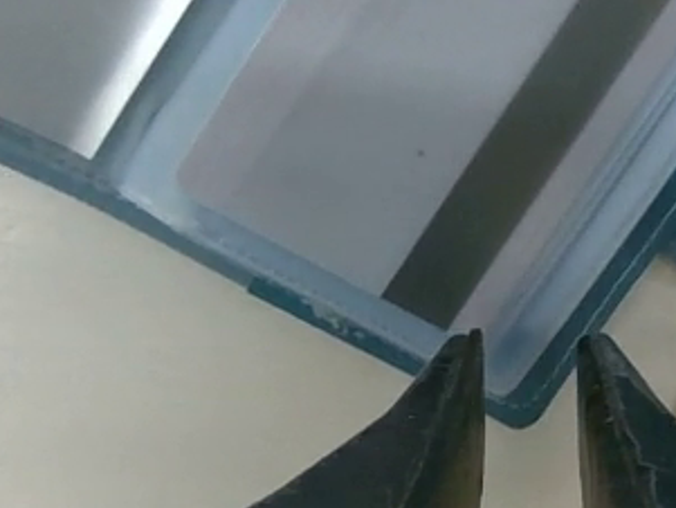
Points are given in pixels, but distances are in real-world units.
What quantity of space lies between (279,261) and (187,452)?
0.123 ft

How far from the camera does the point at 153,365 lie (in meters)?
0.159

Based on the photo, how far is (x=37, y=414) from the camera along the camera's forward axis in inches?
6.25

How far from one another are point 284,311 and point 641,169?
0.063 meters

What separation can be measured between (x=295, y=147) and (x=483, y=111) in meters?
0.029

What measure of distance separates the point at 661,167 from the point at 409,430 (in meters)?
0.079

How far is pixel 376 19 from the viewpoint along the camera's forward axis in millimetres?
141

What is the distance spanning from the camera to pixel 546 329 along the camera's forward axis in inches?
6.51

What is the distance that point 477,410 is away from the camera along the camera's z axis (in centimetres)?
12.8

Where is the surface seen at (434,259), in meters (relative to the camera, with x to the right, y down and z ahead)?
(0.016, 0.001, 0.155)

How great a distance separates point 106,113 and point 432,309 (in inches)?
2.22

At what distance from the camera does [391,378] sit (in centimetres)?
16.8

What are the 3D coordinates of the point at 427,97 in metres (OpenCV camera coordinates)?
(0.014, -0.023, 0.146)

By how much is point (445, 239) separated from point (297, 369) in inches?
1.30

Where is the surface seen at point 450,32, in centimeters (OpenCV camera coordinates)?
(1.7, -3.3, 14.4)

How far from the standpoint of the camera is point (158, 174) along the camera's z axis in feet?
0.479

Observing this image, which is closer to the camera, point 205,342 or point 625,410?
point 625,410

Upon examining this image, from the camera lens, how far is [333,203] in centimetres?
14.9

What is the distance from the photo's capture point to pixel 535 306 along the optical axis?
16.3 centimetres
